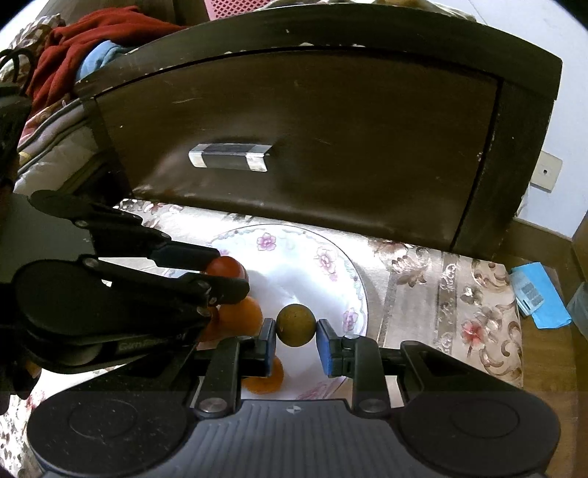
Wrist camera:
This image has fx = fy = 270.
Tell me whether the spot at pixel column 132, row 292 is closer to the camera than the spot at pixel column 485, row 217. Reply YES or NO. YES
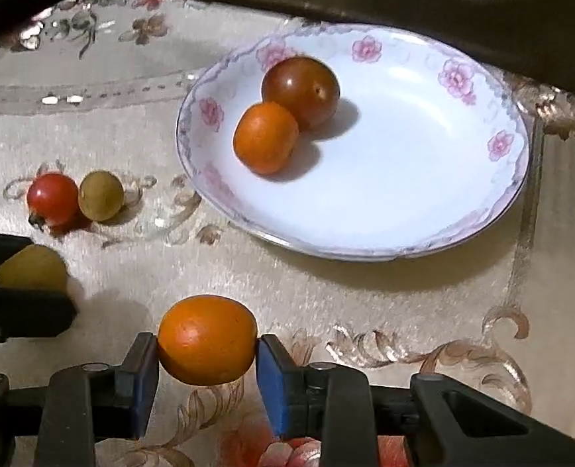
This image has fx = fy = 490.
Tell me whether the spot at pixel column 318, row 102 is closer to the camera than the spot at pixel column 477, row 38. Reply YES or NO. YES
